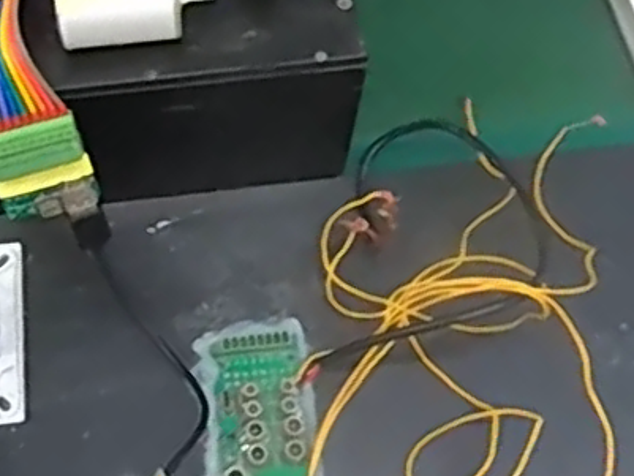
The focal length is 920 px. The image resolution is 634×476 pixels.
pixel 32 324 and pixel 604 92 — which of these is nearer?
pixel 32 324

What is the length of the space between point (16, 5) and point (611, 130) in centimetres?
30.3

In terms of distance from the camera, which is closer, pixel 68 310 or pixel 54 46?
pixel 54 46

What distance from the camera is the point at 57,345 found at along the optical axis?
0.423m

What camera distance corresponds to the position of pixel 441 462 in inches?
16.52

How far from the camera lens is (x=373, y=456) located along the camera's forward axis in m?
0.415

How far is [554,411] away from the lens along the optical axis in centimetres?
43.1

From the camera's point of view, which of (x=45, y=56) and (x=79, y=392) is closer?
(x=45, y=56)

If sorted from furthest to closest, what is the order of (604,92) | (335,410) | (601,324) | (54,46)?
(604,92) > (601,324) > (335,410) > (54,46)

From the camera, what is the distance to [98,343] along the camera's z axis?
16.69 inches

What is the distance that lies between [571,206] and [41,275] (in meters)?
0.262

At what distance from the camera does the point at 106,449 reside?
0.406 metres

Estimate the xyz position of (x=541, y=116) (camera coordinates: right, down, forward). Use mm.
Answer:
(117, -64, 495)

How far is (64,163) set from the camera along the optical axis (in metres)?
0.377

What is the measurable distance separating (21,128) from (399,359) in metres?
0.194

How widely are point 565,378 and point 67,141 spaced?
245 millimetres

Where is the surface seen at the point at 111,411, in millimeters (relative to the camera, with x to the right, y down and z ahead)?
(-92, 78, 412)

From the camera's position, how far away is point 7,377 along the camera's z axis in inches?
16.21

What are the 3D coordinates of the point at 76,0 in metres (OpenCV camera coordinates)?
(-0.094, -0.092, 0.351)

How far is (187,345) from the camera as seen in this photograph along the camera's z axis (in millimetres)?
427

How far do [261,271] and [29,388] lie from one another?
12.1 centimetres

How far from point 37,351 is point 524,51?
0.983 ft

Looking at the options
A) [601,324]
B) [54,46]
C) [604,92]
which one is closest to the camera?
[54,46]
